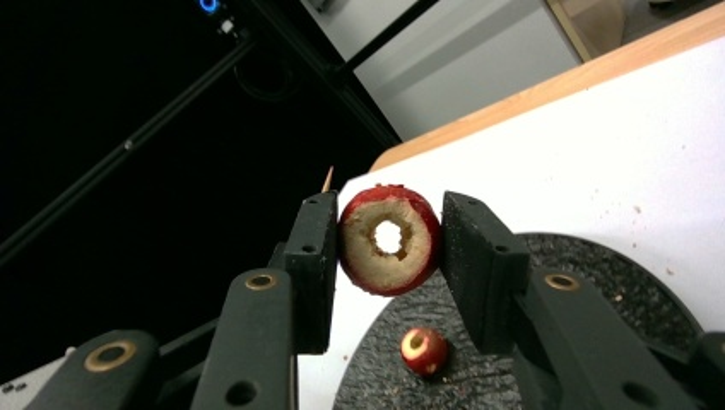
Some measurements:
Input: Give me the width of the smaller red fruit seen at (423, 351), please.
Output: 1.2 in
